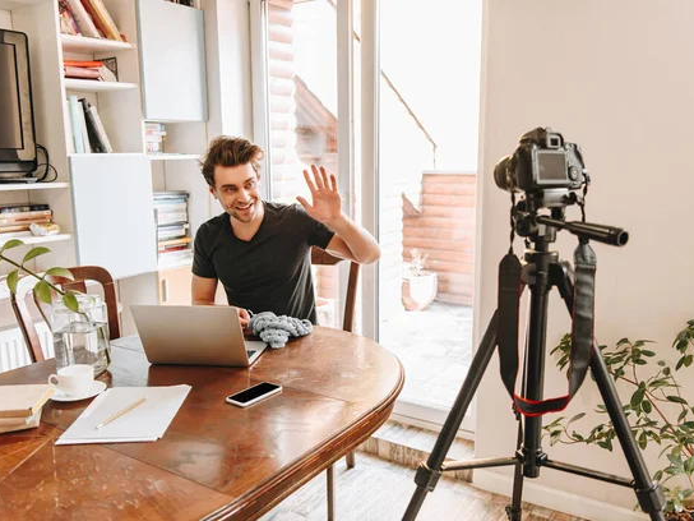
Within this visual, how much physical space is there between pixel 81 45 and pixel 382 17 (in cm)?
131

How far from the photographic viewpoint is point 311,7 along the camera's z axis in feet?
9.22

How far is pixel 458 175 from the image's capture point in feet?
8.15

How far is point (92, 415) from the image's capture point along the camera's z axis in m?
1.20

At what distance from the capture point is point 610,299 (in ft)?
6.22

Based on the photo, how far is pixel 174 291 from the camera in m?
2.88

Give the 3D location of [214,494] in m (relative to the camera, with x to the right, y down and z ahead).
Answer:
(-0.20, 0.36, 0.90)

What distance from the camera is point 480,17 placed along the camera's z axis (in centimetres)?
232

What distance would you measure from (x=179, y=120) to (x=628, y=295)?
2.10 m

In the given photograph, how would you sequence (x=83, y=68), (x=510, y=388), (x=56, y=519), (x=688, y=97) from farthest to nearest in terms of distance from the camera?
(x=83, y=68) → (x=688, y=97) → (x=510, y=388) → (x=56, y=519)

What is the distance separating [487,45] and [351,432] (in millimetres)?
1476

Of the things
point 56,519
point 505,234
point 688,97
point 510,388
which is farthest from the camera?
point 505,234

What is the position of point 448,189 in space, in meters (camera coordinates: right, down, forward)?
(0.44, -0.31, 2.52)

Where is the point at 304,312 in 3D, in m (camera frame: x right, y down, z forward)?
(-0.16, 0.19, 2.14)

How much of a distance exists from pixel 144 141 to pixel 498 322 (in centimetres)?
201

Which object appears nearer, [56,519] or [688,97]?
[56,519]

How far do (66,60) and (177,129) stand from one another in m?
0.64

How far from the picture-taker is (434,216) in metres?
2.58

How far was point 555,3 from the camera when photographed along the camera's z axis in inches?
73.6

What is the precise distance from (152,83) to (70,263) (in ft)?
2.87

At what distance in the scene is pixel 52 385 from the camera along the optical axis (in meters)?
1.29

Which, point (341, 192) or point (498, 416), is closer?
point (498, 416)

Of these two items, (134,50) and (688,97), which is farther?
(134,50)
